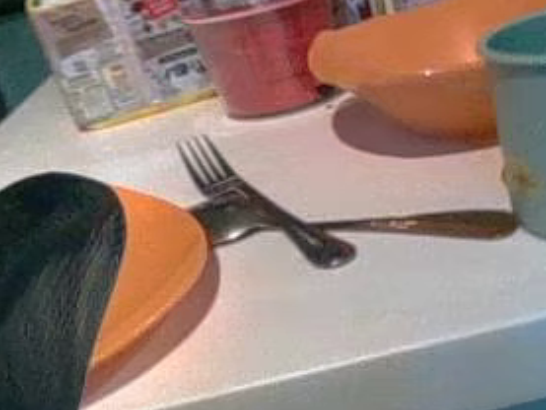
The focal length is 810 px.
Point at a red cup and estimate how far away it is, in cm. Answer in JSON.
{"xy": [253, 46], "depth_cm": 55.6}
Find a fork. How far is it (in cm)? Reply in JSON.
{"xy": [204, 160], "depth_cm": 49.4}
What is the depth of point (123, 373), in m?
0.301
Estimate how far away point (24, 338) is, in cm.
7.2
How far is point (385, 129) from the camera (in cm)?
49.5
